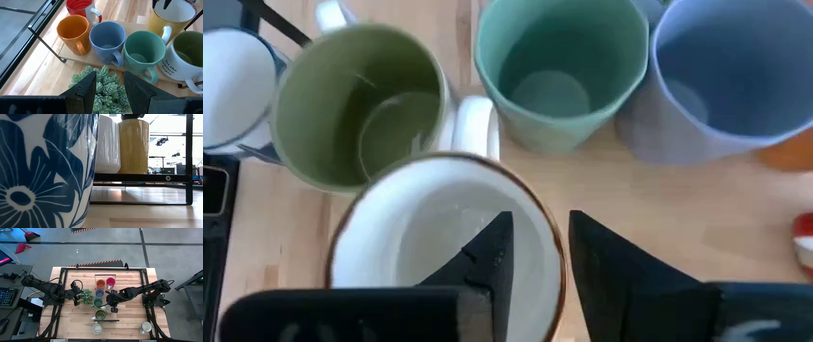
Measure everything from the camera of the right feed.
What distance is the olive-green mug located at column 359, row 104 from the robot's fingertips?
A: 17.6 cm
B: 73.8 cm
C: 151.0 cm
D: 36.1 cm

A

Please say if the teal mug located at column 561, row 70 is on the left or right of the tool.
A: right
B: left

A

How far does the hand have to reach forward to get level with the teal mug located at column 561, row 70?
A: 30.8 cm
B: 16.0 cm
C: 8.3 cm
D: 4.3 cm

B

